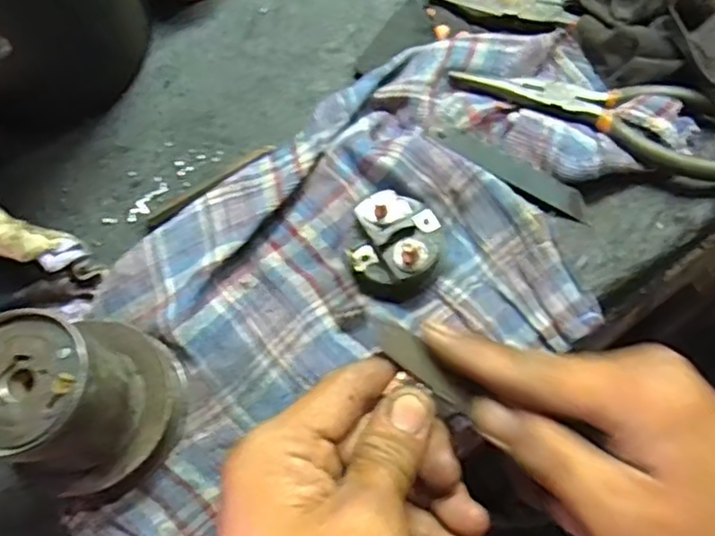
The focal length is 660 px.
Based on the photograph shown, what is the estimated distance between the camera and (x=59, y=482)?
0.903 ft

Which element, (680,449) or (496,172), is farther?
(496,172)

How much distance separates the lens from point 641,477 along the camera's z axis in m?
0.222

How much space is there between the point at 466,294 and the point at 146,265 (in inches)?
5.98

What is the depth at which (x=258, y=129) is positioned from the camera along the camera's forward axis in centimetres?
35.5

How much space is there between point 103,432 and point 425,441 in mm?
121

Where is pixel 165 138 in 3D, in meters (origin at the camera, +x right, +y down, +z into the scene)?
(-0.101, -0.069, 0.356)

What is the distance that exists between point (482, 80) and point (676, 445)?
20.2 centimetres

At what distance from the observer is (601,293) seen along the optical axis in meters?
0.307

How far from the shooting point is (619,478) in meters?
0.224

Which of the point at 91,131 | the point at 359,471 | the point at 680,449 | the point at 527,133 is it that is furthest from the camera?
the point at 91,131

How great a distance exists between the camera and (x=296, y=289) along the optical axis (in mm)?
311

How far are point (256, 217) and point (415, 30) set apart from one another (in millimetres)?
141

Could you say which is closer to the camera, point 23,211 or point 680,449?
point 680,449

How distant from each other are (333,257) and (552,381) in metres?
0.124

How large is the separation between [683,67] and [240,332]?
254 mm

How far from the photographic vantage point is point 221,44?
14.54 inches

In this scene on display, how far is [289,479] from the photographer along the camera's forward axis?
0.752 ft

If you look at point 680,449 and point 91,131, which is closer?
point 680,449

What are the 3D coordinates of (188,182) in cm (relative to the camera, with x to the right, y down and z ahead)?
(-8.7, -4.5, 35.0)

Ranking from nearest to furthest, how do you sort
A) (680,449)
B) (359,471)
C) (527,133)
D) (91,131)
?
(680,449) → (359,471) → (527,133) → (91,131)

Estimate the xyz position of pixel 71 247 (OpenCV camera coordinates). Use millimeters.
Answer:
(-132, -10, 316)

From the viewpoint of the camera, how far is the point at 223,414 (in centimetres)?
30.2
